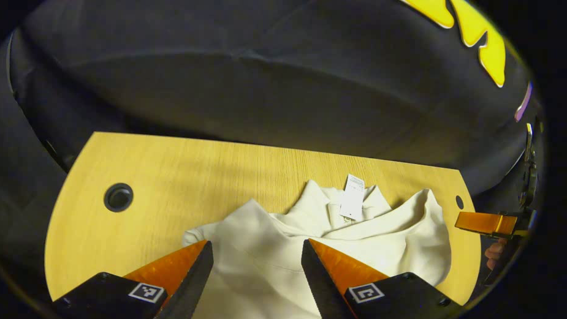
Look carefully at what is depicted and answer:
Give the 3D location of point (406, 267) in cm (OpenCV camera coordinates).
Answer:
(23.5, 21.9, 25.6)

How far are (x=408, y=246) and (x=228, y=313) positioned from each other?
0.346 meters

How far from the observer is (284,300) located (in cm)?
17.8

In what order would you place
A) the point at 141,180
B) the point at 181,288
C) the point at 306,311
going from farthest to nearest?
1. the point at 141,180
2. the point at 306,311
3. the point at 181,288

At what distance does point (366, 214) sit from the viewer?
0.327 metres

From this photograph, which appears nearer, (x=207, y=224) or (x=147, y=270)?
(x=147, y=270)

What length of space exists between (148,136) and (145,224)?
18.8cm

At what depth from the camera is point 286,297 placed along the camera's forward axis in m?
0.182

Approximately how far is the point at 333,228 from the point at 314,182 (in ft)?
0.321

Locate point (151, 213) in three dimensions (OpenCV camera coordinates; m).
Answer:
(-0.177, 0.083, 0.213)

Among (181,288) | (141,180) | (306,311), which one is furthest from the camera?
(141,180)

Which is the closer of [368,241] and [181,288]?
[181,288]

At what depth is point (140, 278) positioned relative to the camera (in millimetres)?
62

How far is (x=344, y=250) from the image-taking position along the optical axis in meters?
0.261

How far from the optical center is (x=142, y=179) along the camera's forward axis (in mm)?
242

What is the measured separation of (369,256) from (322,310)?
0.232 metres

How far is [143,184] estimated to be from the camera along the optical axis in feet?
0.778

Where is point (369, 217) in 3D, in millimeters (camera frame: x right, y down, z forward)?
(162, 119, 324)

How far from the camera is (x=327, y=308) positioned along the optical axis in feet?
0.247

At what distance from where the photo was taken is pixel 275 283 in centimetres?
19.4

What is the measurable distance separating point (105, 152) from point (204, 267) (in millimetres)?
318

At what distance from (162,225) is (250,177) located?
0.521 ft

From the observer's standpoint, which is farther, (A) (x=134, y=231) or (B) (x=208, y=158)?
(B) (x=208, y=158)
